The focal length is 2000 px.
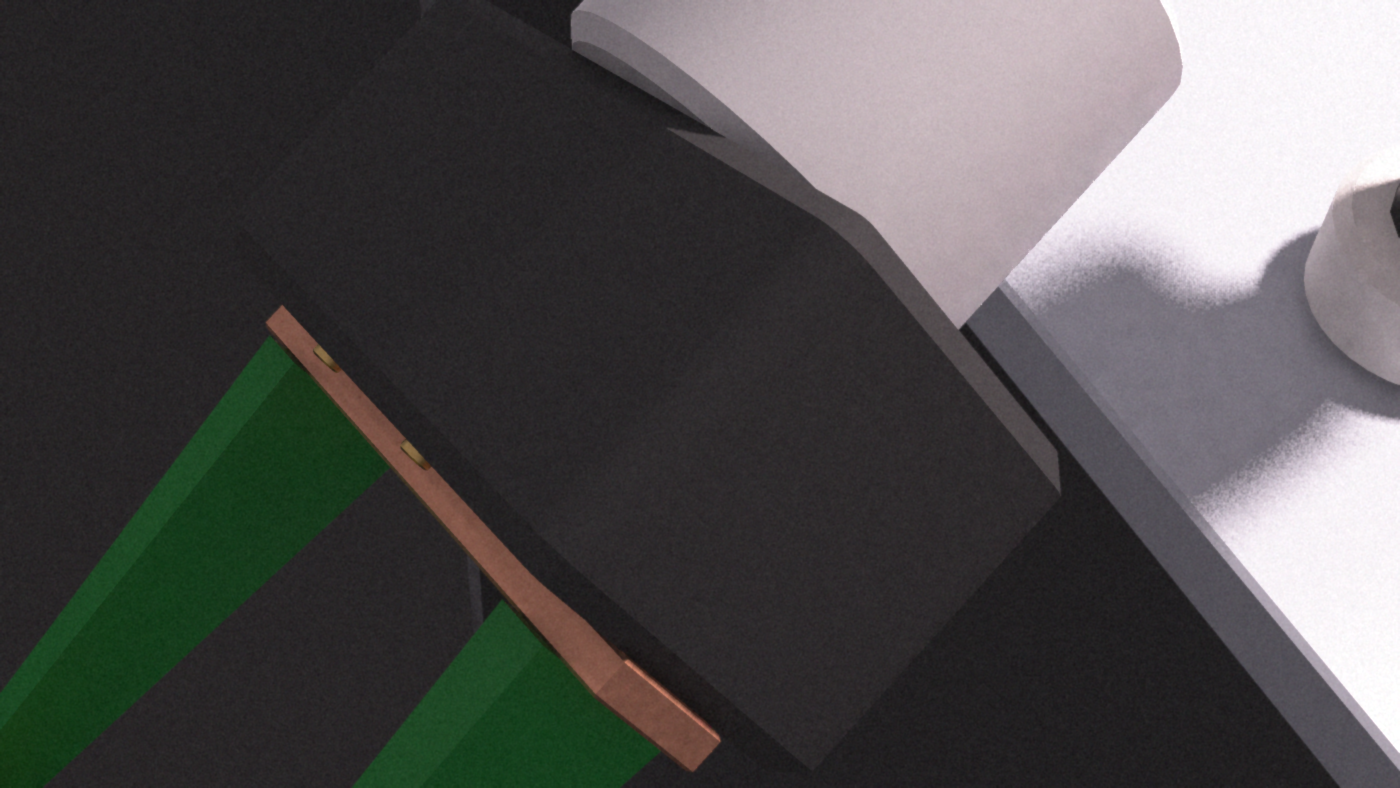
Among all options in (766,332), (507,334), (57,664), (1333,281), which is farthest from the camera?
(1333,281)

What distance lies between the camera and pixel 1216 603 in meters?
0.52

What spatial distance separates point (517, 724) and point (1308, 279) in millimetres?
376

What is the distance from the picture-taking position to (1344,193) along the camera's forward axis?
1.783ft

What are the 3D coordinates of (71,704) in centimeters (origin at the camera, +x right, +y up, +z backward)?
(-9.9, -4.9, -31.6)

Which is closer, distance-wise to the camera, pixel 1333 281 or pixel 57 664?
pixel 57 664

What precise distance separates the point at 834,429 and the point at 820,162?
1.57 inches

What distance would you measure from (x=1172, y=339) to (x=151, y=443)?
1.08m

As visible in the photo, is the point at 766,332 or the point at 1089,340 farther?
the point at 1089,340

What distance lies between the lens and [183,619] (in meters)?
0.32

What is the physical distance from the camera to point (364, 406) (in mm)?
299

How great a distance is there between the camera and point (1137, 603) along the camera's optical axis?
4.720ft

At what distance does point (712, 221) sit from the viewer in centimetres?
24.2

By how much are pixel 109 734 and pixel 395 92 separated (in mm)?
1121

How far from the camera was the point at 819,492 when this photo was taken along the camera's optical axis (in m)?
0.24

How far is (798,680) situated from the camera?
250 mm

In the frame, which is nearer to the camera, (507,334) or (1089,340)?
(507,334)

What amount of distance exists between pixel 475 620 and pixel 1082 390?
88.0cm

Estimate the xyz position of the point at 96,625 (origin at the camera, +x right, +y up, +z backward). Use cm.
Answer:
(-9.4, -3.6, -31.3)

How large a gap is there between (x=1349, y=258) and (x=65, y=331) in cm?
121.1

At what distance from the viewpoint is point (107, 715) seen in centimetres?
32.0

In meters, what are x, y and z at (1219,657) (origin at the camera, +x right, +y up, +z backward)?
(0.367, -0.186, -1.414)

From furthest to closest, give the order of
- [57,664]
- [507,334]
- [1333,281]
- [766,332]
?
[1333,281] > [57,664] > [507,334] > [766,332]
